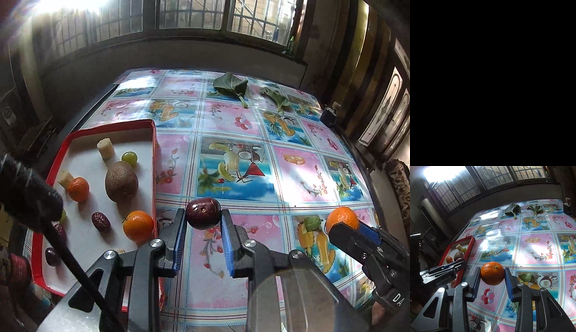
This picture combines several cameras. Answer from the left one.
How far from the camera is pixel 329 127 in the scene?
403 millimetres

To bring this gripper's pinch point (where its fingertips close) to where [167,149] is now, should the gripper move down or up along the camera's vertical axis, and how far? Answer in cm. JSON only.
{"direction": "up", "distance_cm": 7.5}

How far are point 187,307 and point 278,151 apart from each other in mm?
304

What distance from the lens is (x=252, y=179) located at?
9.56 inches

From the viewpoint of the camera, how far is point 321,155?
301 mm

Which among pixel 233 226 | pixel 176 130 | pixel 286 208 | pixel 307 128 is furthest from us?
pixel 307 128

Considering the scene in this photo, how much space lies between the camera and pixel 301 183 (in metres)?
0.247

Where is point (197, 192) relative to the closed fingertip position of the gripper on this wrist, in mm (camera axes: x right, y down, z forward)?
(-8, -7, 92)

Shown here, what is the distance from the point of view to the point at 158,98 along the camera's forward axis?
379 mm

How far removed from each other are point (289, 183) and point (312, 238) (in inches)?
4.02

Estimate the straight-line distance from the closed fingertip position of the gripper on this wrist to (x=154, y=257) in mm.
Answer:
67

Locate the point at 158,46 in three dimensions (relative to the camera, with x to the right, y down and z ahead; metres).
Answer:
(-0.353, -0.993, 0.907)

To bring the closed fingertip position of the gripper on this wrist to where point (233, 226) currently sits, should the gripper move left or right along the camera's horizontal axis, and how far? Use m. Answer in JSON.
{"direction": "right", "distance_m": 0.020}

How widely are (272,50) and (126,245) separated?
1488mm

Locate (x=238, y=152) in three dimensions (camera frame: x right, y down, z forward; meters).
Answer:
(0.063, -0.037, 0.276)

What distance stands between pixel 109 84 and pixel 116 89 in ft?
0.312

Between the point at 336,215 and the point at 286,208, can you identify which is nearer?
the point at 336,215

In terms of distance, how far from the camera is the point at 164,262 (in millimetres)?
69

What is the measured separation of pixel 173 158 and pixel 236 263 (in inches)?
8.28

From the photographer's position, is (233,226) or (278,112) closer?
(233,226)

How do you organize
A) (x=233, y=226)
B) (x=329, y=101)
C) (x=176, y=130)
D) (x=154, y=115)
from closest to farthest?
(x=233, y=226), (x=176, y=130), (x=154, y=115), (x=329, y=101)

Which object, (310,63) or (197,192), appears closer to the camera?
(197,192)

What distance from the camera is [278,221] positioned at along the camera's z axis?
20.1 cm

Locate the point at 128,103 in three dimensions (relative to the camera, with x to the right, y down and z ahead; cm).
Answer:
(-20.0, -18.6, 36.1)

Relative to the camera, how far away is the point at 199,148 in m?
0.273

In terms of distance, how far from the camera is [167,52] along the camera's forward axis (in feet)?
3.126

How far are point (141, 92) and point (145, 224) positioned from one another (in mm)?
408
